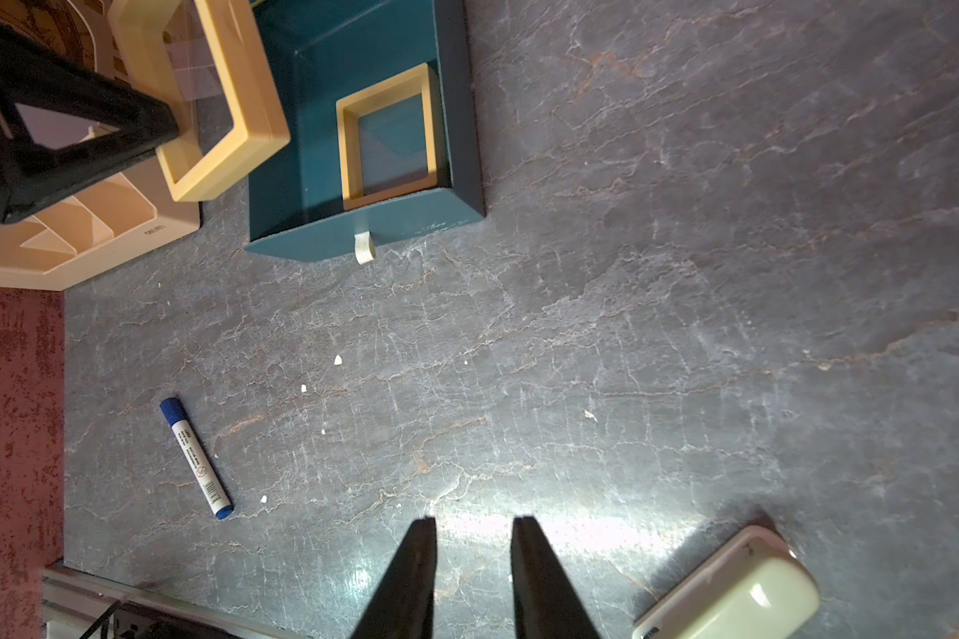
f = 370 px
**Along the approach axis only, how far from the fingertips to the blue-capped marker located at (195, 458)? Reply in plain English.**
The blue-capped marker located at (195, 458) lies ahead of the gripper tips, along the gripper axis, by 9in.

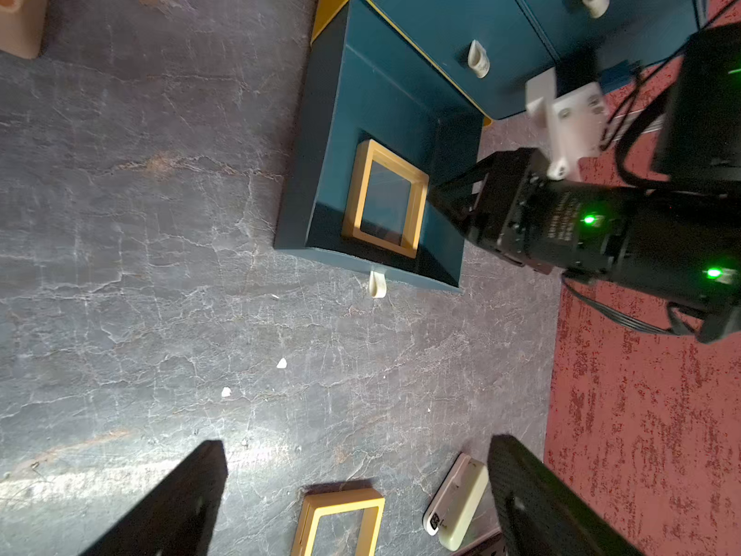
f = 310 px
**Along the approach axis only, how far from the fingertips to the pale green cylinder located at (455, 510)? Reply in plain English.**
The pale green cylinder located at (455, 510) lies ahead of the gripper tips, along the gripper axis, by 6in.

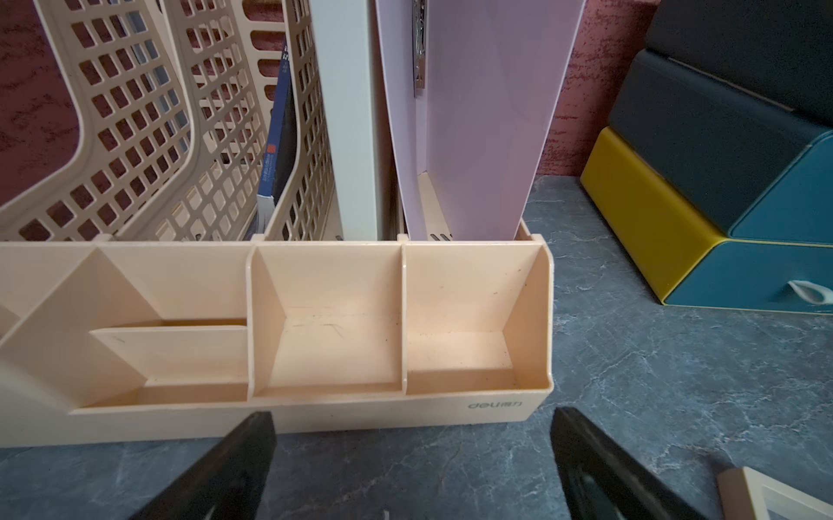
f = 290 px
**Along the approach axis only, how far from the fingertips to the drawer located at (744, 201)? Reply in plain English.**
The drawer located at (744, 201) lies ahead of the gripper tips, along the gripper axis, by 5in.

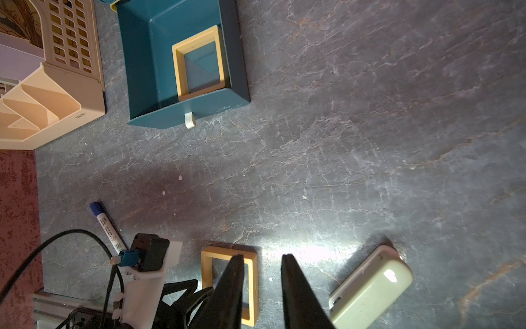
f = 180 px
**Along the approach axis only, how far from the fingertips to the blue-capped marker located at (104, 225)? Reply in plain English.**
The blue-capped marker located at (104, 225) lies ahead of the gripper tips, along the gripper axis, by 9in.

